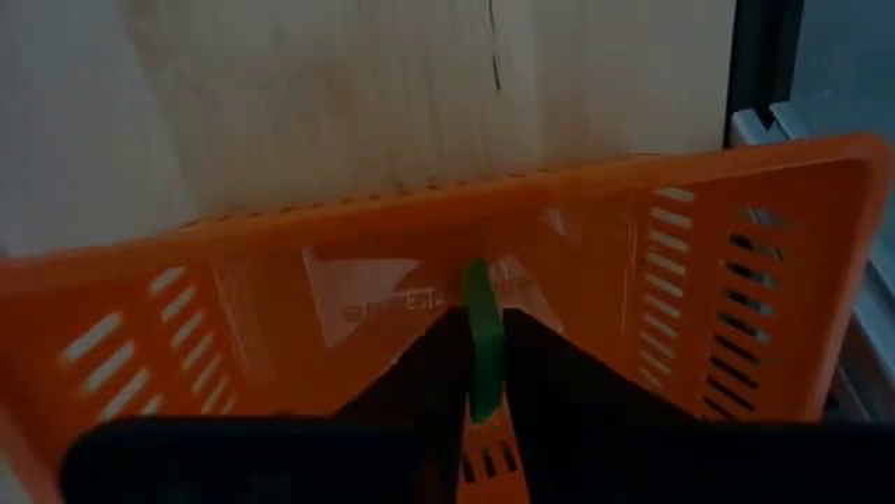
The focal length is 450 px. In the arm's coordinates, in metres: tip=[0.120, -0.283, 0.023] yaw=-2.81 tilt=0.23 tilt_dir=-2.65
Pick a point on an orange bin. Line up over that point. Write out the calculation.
Orange bin: pixel (671, 240)
Going straight down, the gripper lands at: (461, 289)
Gap right in the image ≈ 0.056 m
Gap up in the image ≈ 0.017 m
Image right, in the arm's axes = (cos(yaw), sin(yaw)) = (cos(-2.81), sin(-2.81)) = (-0.946, -0.326)
Image up, in the arm's axes = (-sin(yaw), cos(yaw)) = (0.326, -0.946)
Move = gap right × image right + gap up × image up = 0.056 × (-0.946, -0.326) + 0.017 × (0.326, -0.946) = (-0.047, -0.034) m
Goal = tip + move = (0.120, -0.283) + (-0.047, -0.034) = (0.073, -0.317) m
Length of the move = √((-0.047)² + (-0.034)²) = 0.058 m
Already lined up (within 0.02 m)? 0.058 ≥ 0.02, so no
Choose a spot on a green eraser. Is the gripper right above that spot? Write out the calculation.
Green eraser: pixel (481, 336)
Going straight down, the gripper lands at: (461, 289)
Gap right in the image ≈ -0.006 m (measured in the arm's xy plane; from this camera angle, the point appears right of the landing spot)
Gap up in the image ≈ 0.006 m (measured in the arm's xy plane; from this camera angle, the point appears below the landing spot)
Image right, in the arm's axes = (cos(yaw), sin(yaw)) = (cos(-2.81), sin(-2.81)) = (-0.946, -0.326)
Image up, in the arm's axes = (-sin(yaw), cos(yaw)) = (0.326, -0.946)
Move = gap right × image right + gap up × image up = -0.006 × (-0.946, -0.326) + 0.006 × (0.326, -0.946) = (0.008, -0.004) m
Goal = tip + move = (0.120, -0.283) + (0.008, -0.004) = (0.128, -0.287) m
Length of the move = √(0.008² + (-0.004)²) = 0.009 m
Lined up (within 0.02 m)? 0.009 < 0.02, so yes
